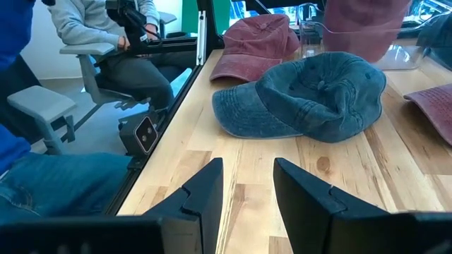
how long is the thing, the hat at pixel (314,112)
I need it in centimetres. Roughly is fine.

25 cm

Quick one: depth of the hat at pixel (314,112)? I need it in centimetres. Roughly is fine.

31 cm

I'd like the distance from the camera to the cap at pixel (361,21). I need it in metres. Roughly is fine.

0.42 m

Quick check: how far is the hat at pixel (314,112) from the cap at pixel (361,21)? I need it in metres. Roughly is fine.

0.25 m

